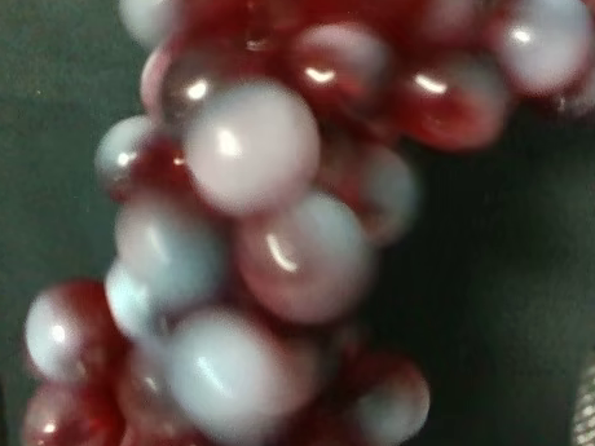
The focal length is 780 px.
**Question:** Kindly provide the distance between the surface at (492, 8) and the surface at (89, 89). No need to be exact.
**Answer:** Approx. 11 centimeters

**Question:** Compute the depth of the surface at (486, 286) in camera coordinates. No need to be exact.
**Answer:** Approx. 21 centimeters

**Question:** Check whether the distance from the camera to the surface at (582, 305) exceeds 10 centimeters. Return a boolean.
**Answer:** True

